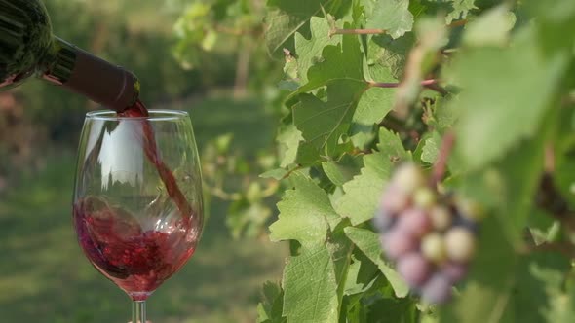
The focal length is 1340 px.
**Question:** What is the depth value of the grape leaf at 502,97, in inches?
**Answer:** 21.6 in

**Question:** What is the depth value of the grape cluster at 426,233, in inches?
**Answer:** 22.5 in

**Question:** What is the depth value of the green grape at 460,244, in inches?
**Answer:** 22.4 in

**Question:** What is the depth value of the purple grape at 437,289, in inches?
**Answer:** 22.7 in

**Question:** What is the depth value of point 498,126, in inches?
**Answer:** 21.4 in

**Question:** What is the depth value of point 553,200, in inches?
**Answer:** 24.4 in

